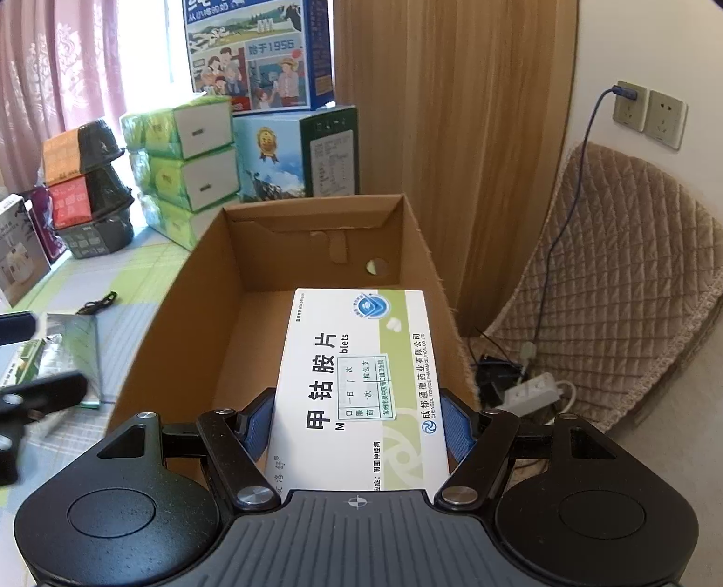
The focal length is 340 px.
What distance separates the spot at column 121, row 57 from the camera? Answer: Approximately 94.4 centimeters
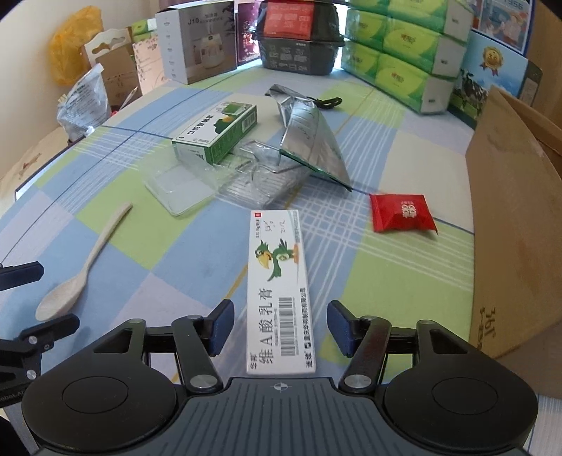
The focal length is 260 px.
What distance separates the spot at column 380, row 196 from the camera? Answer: Approximately 24.7 centimeters
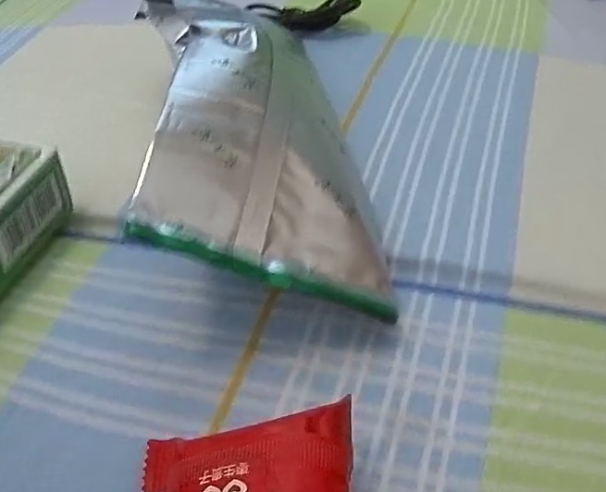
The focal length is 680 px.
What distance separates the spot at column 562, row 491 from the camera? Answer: Approximately 16.8 centimeters
